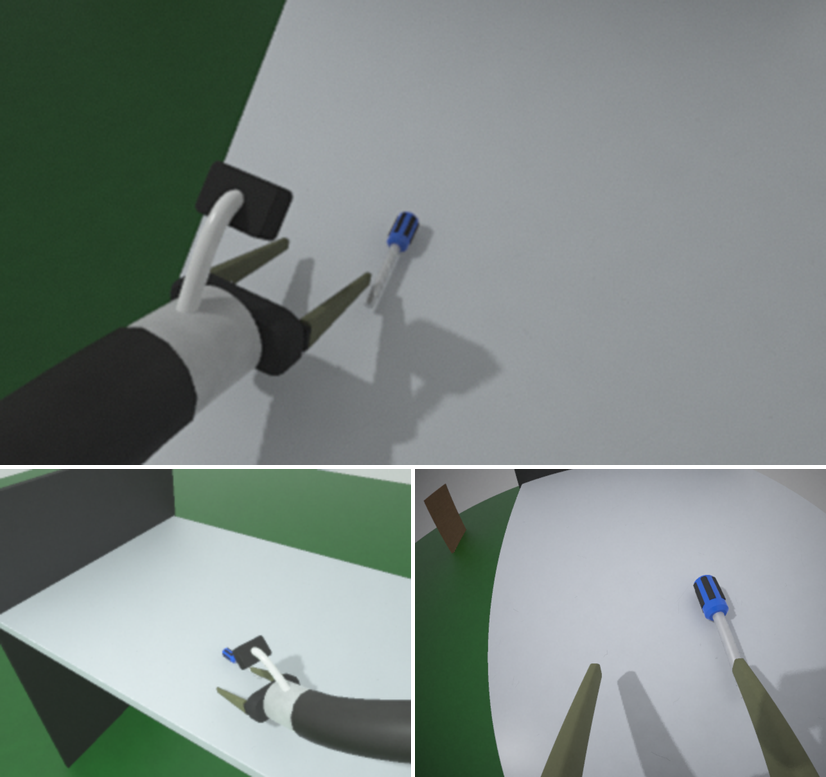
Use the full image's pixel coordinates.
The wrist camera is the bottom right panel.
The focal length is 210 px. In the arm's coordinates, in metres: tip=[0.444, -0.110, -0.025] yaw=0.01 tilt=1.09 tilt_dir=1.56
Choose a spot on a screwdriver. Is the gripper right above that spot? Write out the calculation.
Screwdriver: pixel (716, 613)
Spot straight below the gripper: (665, 680)
Offset right in the picture ≈ 0.044 m
Offset up in the picture ≈ 0.050 m
Picture right, in the arm's axes = (cos(yaw), sin(yaw)) = (cos(0.01), sin(0.01)) = (1.000, 0.010)
Picture up, in the arm's axes = (-sin(yaw), cos(yaw)) = (-0.010, 1.000)
Move = offset right * picture right + offset up * picture up = 0.044 * (1.000, 0.010) + 0.050 * (-0.010, 1.000) = (0.043, 0.050) m
Target = tip + move = (0.444, -0.110) + (0.043, 0.050) = (0.487, -0.060) m
Distance to move = sqrt(0.043^2 + 0.050^2) = 0.066 m
Lined up (within 0.02 m)? 0.066 >= 0.02, so no
